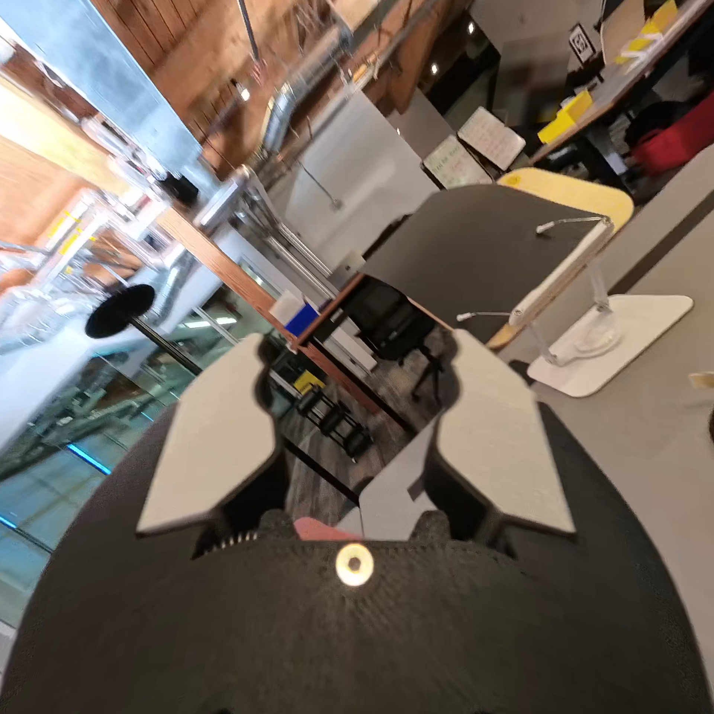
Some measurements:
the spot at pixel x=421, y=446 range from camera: 74.6 centimetres
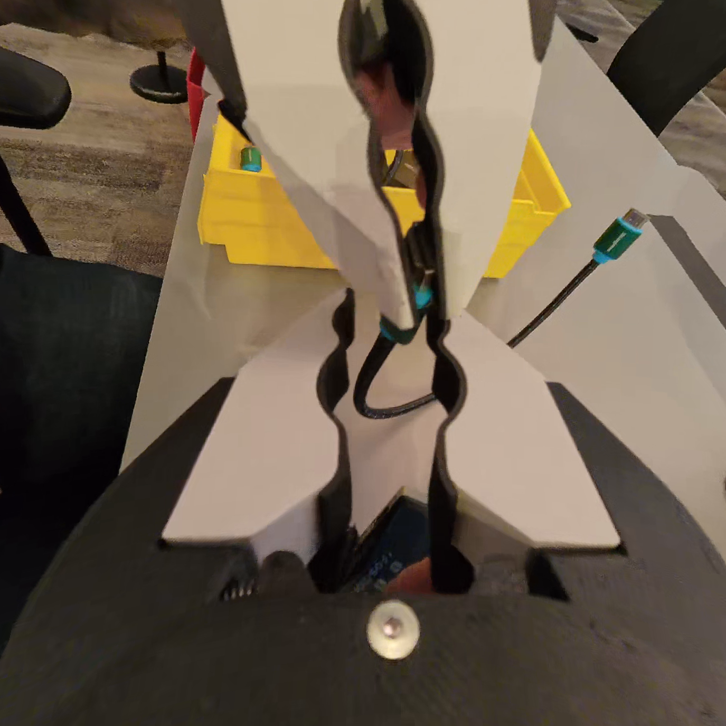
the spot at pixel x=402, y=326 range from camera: 9.7 centimetres
